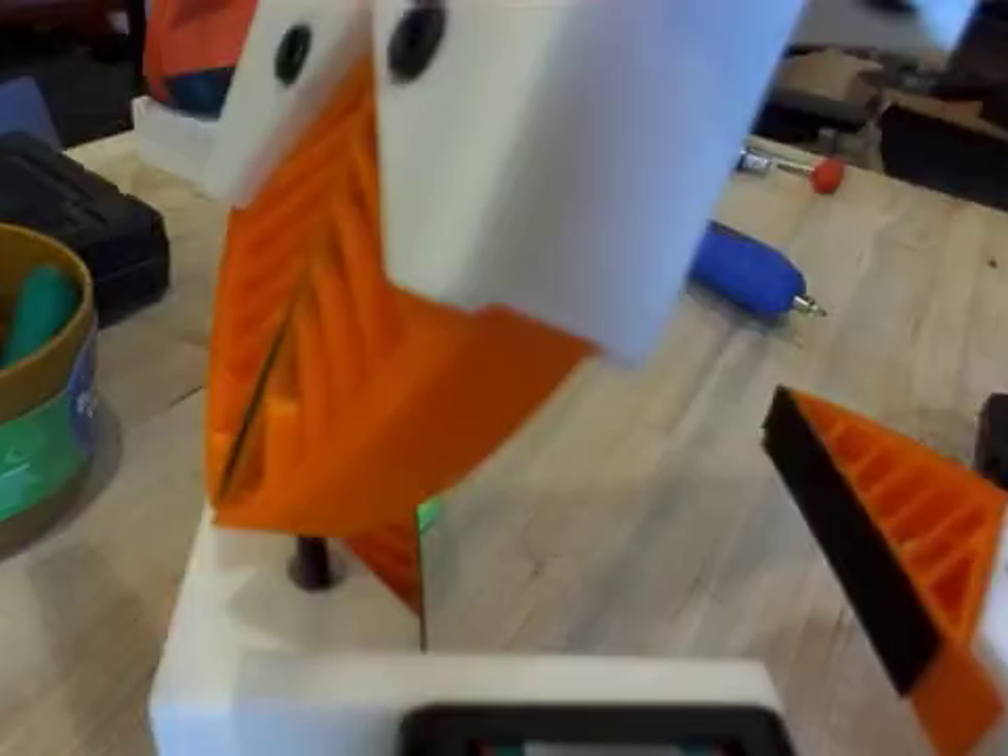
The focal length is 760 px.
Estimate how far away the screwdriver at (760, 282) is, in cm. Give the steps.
True span ≈ 4.6 cm
Opposite edges: (747, 310), (777, 250)
Span in the image = √((777 - 747)² + (310 - 250)²) = 67 px
Depth = focal length · true span / span in the image = 760 · 4.6 / 67 = 52.2 cm
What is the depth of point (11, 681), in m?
0.29
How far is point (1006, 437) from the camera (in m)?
0.45
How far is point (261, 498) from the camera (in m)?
0.13
